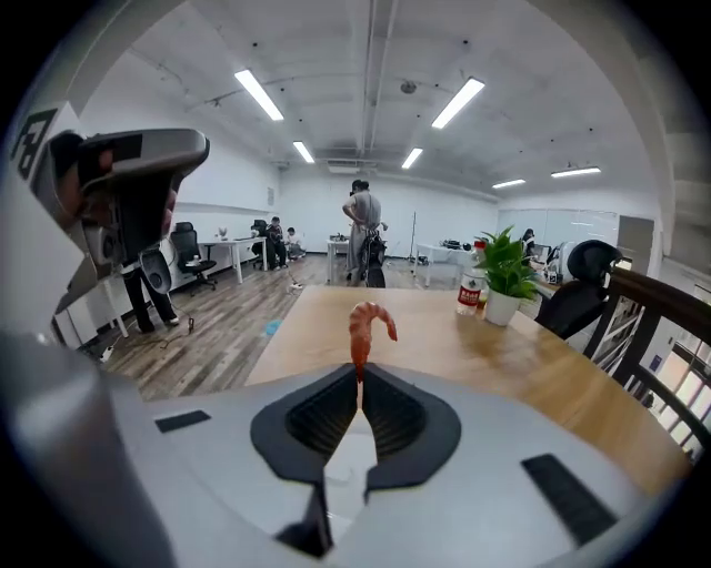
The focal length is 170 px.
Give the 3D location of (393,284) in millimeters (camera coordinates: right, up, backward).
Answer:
(682, -43, -3343)

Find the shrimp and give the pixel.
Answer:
(364,334)

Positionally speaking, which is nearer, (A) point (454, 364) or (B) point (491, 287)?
(A) point (454, 364)

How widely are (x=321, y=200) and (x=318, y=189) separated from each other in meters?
0.413

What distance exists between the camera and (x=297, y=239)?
5.279 meters

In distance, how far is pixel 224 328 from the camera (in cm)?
146.0

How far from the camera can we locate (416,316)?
1.584 feet

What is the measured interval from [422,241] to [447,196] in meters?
1.871

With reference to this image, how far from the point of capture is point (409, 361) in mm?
306

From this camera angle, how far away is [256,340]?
1.403 metres

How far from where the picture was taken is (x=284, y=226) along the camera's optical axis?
5706 millimetres

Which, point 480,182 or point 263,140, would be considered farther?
point 480,182

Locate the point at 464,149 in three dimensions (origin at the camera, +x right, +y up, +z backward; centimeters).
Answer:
(293.4, 373.7, -350.6)

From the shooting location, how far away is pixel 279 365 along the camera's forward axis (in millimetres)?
271

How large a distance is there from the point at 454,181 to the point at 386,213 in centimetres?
263.9

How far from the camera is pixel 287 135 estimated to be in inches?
127.78

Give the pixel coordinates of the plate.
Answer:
(347, 455)

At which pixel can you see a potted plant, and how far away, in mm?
[506,276], 388 mm

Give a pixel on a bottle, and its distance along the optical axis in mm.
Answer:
[472, 291], 467 mm

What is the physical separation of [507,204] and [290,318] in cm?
756.2

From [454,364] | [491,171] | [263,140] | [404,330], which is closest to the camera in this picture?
[454,364]
